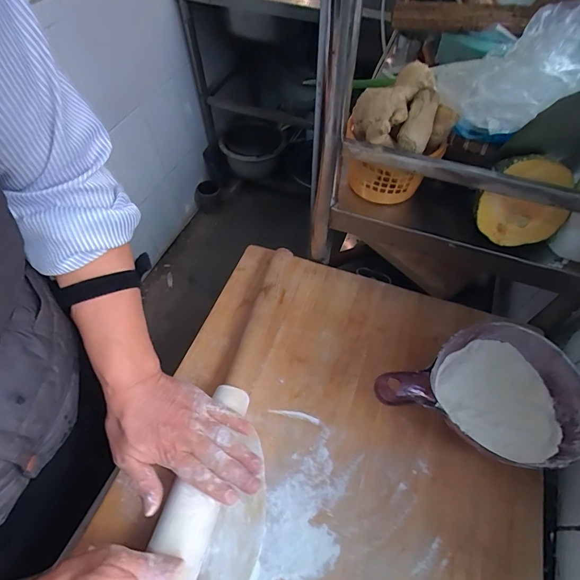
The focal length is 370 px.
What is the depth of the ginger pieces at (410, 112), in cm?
42.0
